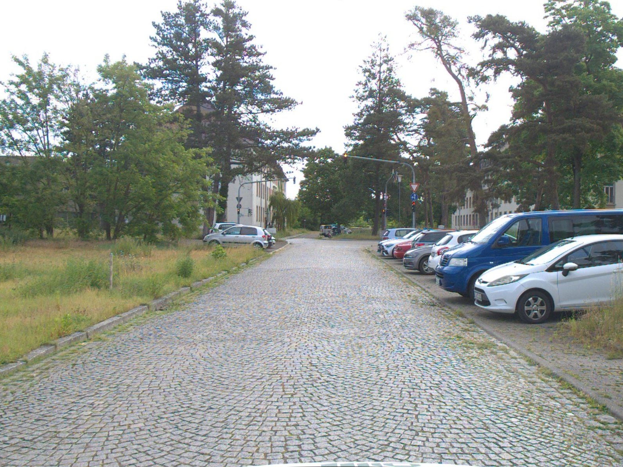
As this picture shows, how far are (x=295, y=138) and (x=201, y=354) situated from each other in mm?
50731

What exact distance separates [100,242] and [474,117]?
1334 inches

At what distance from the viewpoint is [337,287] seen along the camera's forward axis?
1612 centimetres

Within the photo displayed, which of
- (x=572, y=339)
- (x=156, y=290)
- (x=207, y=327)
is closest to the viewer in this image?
(x=572, y=339)

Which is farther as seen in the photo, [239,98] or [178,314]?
[239,98]

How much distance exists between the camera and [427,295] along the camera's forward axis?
15.6m

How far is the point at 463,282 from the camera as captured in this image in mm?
13345

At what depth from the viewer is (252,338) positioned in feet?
29.2

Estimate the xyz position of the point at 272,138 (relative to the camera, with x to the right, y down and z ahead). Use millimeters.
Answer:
(-3631, -8411, 58459)

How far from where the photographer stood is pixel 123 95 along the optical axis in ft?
109

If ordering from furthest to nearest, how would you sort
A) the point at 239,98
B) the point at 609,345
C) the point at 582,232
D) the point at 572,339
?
the point at 239,98 > the point at 582,232 > the point at 572,339 > the point at 609,345

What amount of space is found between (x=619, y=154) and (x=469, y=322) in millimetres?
43272

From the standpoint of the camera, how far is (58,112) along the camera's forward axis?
118 ft

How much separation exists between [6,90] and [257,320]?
28.5 meters

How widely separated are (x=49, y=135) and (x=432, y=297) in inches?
1124

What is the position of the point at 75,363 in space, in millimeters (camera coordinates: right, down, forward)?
(-2826, 1486, 7678)

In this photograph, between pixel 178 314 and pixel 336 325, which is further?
pixel 178 314

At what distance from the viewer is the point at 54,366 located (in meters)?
7.47

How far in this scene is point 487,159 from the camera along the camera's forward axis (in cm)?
3712

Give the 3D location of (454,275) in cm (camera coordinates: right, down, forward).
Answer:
(309, 86, 1343)

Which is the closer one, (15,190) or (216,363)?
(216,363)

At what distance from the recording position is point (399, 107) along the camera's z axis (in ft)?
253

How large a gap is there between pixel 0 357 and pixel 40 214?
29784 mm
